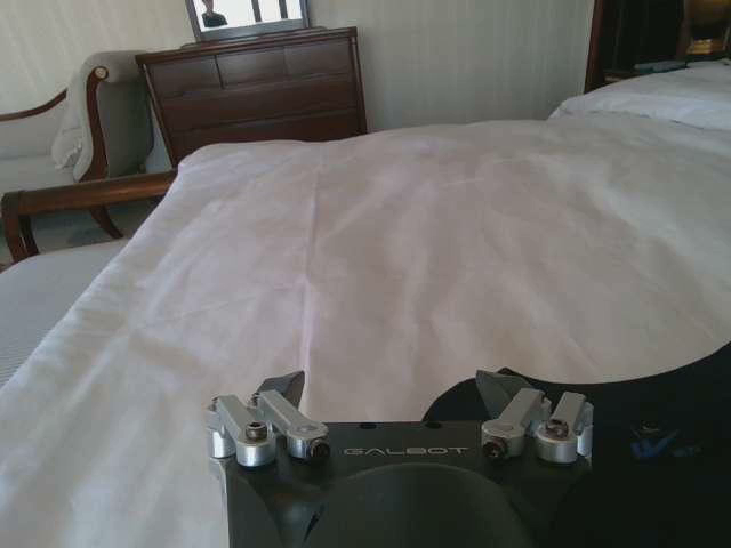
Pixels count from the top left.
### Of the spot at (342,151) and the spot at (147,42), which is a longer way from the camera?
spot at (147,42)

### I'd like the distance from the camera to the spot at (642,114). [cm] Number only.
104.0

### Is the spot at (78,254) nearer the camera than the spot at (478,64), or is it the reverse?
spot at (78,254)

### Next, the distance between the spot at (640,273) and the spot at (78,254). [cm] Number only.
118.2

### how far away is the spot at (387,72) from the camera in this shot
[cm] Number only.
282.4

